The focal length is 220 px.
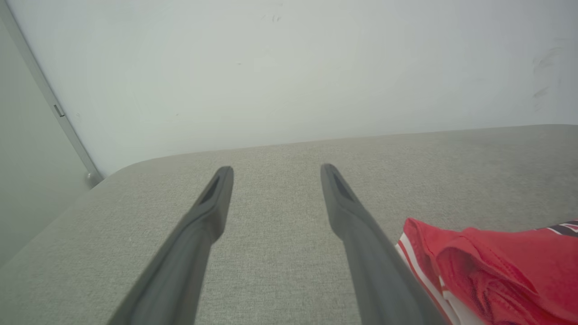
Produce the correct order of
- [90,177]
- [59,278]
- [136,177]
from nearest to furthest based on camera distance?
[59,278]
[136,177]
[90,177]

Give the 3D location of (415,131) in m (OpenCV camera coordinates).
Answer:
(0.381, -0.073, 0.662)

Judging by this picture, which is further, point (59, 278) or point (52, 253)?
point (52, 253)

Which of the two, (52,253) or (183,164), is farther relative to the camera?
(183,164)

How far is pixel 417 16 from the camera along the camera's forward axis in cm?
52.7

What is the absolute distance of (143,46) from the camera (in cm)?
56.5

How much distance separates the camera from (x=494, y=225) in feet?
0.766

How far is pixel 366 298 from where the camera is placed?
0.194ft

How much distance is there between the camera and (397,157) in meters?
0.376

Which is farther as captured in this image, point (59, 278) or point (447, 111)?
point (447, 111)

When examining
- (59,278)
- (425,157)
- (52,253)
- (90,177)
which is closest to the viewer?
(59,278)

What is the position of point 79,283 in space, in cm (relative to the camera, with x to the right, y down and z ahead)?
(-22.6, 13.9, 22.2)

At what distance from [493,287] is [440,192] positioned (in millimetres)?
169

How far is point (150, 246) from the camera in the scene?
25.6cm

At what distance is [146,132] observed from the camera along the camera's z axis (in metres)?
0.675

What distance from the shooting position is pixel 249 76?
1.958 ft

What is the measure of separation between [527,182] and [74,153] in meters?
1.097

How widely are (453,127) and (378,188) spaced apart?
0.529 metres

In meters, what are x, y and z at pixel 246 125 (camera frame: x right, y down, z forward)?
(-0.127, -0.088, 0.659)

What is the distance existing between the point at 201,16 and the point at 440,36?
1.975 feet

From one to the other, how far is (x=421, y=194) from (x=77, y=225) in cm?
49.5

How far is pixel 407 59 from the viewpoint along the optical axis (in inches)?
22.55

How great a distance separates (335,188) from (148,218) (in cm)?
31.1
